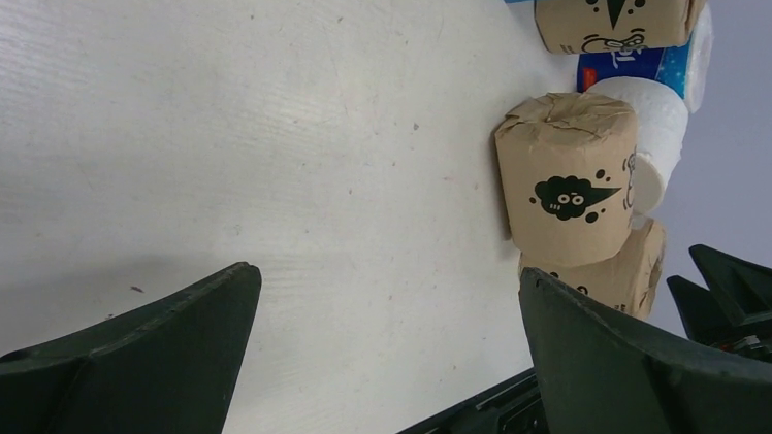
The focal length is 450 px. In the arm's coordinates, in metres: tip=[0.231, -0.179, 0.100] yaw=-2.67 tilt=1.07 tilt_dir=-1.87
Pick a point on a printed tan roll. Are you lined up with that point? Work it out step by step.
Printed tan roll: at (567, 134)
Going straight down, the gripper lands at: (236, 233)
Error right in the picture ≈ 0.226 m
Error up in the picture ≈ 0.044 m
Picture right, in the arm's axes = (cos(yaw), sin(yaw)) = (cos(-2.67), sin(-2.67)) = (-0.891, -0.454)
Picture up, in the arm's axes = (-sin(yaw), cos(yaw)) = (0.454, -0.891)
Move = error right × picture right + error up × picture up = 0.226 × (-0.891, -0.454) + 0.044 × (0.454, -0.891) = (-0.181, -0.142) m
New position = tip + move = (0.231, -0.179) + (-0.181, -0.142) = (0.050, -0.321) m
Distance to move = √((-0.181)² + (-0.142)²) = 0.230 m
Lined up (within 0.02 m)? 0.230 ≥ 0.02, so no
